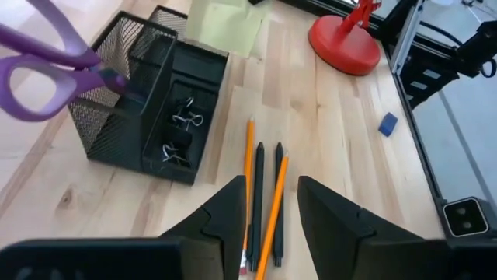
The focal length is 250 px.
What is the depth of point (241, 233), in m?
0.088
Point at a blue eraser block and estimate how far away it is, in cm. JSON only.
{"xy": [389, 121], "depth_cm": 41.7}
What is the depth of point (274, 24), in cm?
47.4
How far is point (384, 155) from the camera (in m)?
0.384
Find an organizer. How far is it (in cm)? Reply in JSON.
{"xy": [133, 46], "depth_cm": 24.6}
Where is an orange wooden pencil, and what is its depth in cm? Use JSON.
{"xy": [280, 185], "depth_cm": 28.4}
